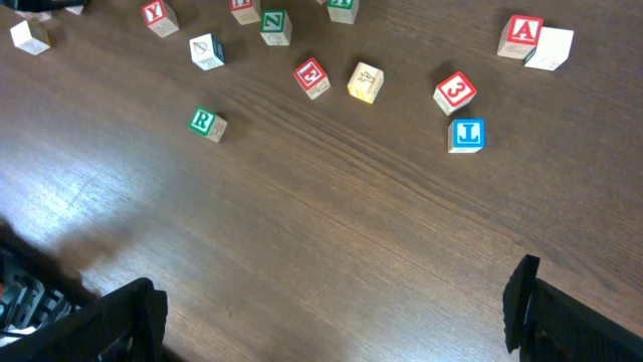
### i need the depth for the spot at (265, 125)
Roughly 16.4 inches

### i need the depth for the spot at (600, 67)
Roughly 13.9 inches

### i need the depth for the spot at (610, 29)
Roughly 14.0 inches

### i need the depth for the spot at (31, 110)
Roughly 19.3 inches

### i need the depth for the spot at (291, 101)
Roughly 16.3 inches

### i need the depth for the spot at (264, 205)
Roughly 16.0 inches

